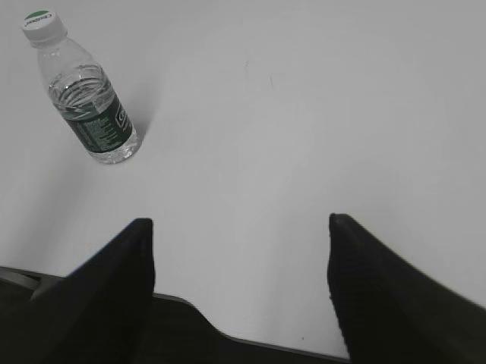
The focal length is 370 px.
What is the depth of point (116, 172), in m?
0.424
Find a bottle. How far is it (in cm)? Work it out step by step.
Pixel: (89, 107)
Edges: (51, 102), (104, 72)
Apparent size = sqrt((104 - 51)**2 + (102 - 72)**2) = 61 px
Real size ~ 5.4 cm
Depth = focal length * real size / apparent size = 370 * 5.4 / 61 = 32.8 cm
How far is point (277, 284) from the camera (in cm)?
33.1
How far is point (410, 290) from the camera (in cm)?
7.7
